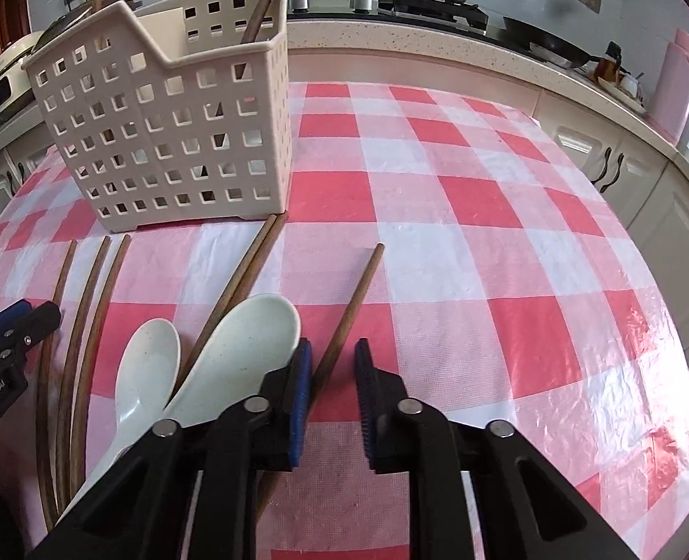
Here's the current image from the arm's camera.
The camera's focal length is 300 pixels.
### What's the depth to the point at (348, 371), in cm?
approximately 12.9 cm

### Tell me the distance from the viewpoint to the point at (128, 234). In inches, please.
approximately 6.6 in

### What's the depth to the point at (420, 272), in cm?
approximately 16.4 cm

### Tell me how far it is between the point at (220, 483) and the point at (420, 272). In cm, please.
approximately 14.2 cm

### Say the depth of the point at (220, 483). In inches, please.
approximately 1.9 in

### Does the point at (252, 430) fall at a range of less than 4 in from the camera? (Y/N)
Y

